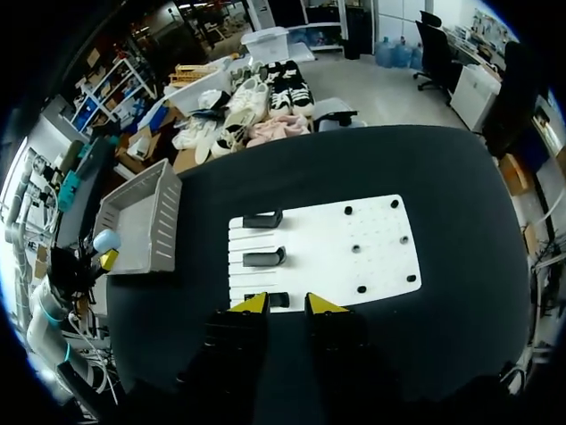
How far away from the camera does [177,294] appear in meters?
0.300

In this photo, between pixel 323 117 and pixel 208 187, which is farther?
pixel 323 117

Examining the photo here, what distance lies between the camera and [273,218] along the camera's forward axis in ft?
0.934

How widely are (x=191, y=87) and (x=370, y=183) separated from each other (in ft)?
3.409

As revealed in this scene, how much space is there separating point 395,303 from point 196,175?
1.538 ft

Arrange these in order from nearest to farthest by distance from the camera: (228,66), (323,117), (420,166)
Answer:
1. (420,166)
2. (228,66)
3. (323,117)

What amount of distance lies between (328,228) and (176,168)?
842 millimetres

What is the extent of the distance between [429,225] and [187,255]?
1.468ft

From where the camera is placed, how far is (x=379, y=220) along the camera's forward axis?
0.265m

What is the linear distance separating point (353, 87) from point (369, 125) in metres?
0.686

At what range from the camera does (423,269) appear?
0.225m

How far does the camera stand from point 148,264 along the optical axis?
25.0 cm

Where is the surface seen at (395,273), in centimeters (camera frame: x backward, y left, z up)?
(-22.9, -16.3, -8.7)

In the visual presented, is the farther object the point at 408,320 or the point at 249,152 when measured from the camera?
the point at 249,152

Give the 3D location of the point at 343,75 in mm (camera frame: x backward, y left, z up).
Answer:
(-1736, -700, 1659)

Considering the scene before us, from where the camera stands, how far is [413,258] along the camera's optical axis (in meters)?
0.230

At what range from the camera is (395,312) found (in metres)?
0.213

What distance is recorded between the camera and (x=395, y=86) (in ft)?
4.973

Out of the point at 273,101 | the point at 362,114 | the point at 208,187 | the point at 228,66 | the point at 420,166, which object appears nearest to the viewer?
the point at 420,166

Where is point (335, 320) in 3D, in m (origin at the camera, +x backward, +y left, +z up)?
(-0.078, -0.025, -0.053)

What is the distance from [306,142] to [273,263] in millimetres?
251

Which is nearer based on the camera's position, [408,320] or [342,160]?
[408,320]

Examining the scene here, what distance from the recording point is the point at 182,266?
32.1 cm
